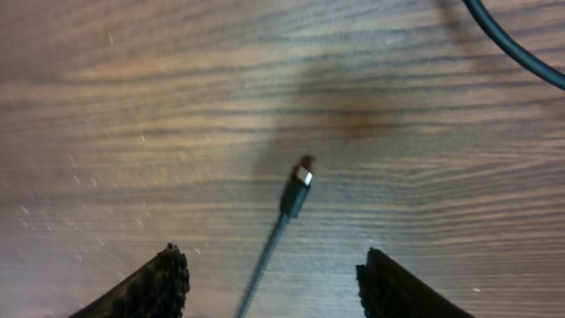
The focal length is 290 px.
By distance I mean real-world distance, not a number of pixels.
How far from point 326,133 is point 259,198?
0.053 m

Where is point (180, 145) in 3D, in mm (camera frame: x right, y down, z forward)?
(-58, -7, 166)

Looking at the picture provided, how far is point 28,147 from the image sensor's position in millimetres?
186

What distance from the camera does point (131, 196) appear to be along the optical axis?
18.0 cm

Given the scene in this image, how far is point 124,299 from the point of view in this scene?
6.1 centimetres

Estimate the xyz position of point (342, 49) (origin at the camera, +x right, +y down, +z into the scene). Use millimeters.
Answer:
(30, -52, 138)

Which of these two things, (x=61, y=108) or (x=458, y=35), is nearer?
(x=458, y=35)

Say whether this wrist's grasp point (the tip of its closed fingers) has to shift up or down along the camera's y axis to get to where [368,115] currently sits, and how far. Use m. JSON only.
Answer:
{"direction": "up", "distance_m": 0.056}

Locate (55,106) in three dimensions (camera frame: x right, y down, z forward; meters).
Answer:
(-0.138, -0.031, 0.175)

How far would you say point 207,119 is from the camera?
15.9 centimetres

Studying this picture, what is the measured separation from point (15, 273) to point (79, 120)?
0.467 feet

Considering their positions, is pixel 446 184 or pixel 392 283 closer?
pixel 392 283

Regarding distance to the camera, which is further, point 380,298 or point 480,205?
point 480,205

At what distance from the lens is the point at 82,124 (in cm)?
17.4

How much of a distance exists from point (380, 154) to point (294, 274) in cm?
8.8

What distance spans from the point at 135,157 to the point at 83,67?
5.9 centimetres

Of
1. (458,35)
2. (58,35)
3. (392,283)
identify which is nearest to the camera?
(392,283)

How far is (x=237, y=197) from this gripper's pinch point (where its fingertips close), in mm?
77

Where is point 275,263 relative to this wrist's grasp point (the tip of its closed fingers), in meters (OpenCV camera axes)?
(-0.002, 0.030, 0.079)

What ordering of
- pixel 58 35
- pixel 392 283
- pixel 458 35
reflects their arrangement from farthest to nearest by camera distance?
pixel 58 35
pixel 458 35
pixel 392 283

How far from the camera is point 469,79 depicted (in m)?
0.132

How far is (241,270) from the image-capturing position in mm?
179

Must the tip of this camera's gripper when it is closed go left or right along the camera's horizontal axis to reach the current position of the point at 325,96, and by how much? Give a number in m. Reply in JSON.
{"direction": "right", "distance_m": 0.023}

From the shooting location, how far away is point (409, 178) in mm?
148

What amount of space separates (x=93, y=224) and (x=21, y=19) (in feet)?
0.427

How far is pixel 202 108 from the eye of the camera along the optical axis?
0.518 ft

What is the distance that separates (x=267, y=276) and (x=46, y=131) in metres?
0.167
